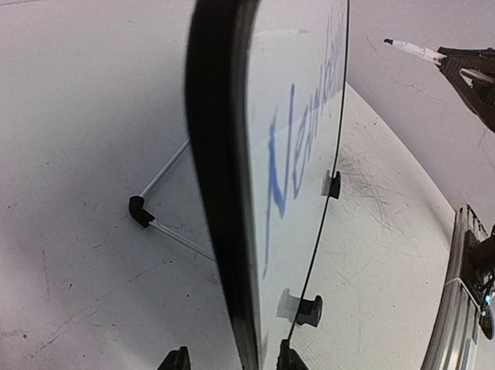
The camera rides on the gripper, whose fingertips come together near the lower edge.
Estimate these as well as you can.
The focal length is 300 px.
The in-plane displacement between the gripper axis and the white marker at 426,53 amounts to 15.1 centimetres right and 11.8 centimetres up.
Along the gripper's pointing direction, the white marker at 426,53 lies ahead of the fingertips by 16.1 centimetres.
